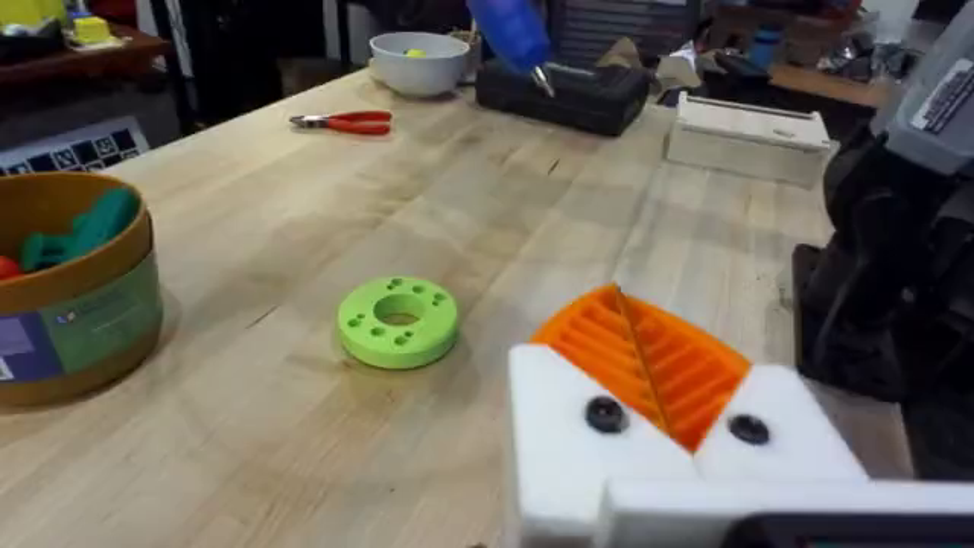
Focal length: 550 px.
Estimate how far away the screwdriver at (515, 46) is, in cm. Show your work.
Actual span ≈ 4.2 cm
Edges: (495, 54), (547, 36)
Span in the image = √((547 − 495)² + (54 − 36)²) = 55 px
Depth = focal length × actual span ÷ span in the image = 550 × 4.2 ÷ 55 = 42.0 cm
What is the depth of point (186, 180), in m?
0.59
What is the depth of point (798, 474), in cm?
9.9
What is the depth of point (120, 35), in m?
1.43
